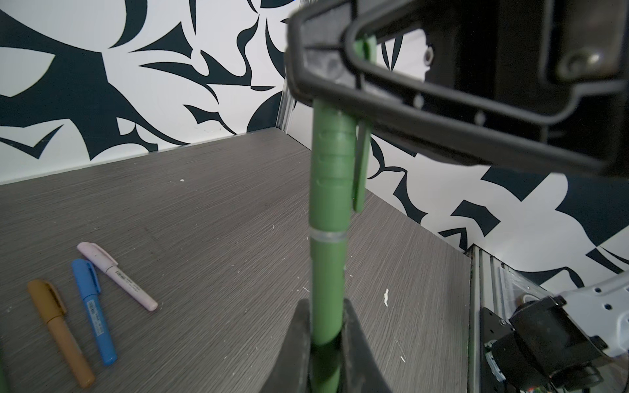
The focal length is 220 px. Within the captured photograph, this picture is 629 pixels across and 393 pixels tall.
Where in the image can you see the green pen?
(326,272)

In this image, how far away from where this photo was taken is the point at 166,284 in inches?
11.96

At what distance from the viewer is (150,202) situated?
397 millimetres

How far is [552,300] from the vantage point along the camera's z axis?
0.294 metres

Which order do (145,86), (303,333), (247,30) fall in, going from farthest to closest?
(247,30) > (145,86) > (303,333)

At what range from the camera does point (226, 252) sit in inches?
14.61

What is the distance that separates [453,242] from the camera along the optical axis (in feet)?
2.194

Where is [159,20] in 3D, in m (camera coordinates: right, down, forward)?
(-0.312, -0.306, 0.423)

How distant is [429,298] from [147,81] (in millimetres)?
711

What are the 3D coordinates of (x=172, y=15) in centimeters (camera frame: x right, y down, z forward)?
(-29.6, -32.5, 43.7)

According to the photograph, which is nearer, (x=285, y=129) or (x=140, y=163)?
(x=140, y=163)

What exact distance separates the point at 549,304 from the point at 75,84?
0.793 meters

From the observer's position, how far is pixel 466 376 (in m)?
0.346

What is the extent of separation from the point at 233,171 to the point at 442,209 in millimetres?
598

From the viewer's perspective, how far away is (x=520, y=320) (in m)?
0.310

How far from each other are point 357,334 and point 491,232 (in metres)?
0.708

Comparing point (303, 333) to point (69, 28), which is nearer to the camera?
point (303, 333)

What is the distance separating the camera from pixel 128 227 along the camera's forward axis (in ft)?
1.144
